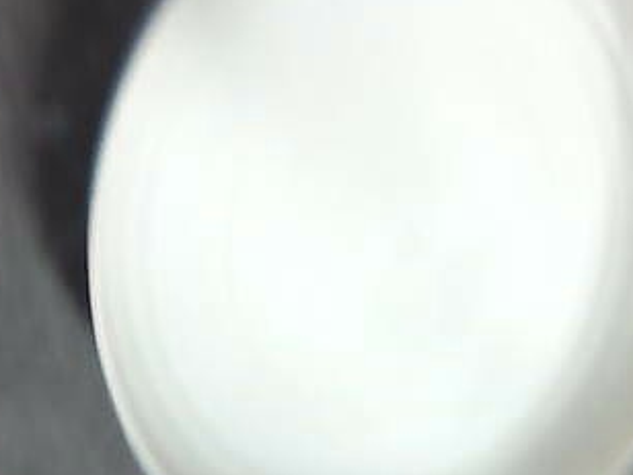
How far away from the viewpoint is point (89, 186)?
9.45 inches

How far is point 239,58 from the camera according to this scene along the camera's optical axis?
0.782 ft

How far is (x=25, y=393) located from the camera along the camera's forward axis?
241mm

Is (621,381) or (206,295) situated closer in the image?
(206,295)

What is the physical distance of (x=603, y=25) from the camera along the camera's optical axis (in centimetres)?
28.3

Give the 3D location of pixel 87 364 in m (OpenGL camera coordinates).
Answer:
(-0.062, -0.034, -0.247)

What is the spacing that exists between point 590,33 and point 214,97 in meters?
0.12

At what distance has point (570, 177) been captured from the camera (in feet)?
0.97

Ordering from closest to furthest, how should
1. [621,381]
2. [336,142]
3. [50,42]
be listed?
[50,42] < [336,142] < [621,381]

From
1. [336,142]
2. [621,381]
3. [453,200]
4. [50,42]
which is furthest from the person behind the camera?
[621,381]

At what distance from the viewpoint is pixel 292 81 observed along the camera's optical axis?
24.9 centimetres

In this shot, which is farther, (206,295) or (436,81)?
(436,81)

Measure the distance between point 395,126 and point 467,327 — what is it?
0.07 m

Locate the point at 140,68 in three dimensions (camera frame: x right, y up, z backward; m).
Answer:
(-0.041, 0.039, -0.219)

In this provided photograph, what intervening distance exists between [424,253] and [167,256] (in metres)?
0.08

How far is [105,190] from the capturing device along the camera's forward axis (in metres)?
0.22

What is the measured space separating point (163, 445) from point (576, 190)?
0.15 m

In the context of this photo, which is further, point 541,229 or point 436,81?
point 541,229

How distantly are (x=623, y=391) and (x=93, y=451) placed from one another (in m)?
0.17

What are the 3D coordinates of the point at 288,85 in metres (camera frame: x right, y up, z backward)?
(-0.007, 0.040, -0.248)

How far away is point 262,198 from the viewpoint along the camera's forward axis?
0.25 m

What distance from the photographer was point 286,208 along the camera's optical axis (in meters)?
0.26

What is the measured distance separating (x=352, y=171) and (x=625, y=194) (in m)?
0.09
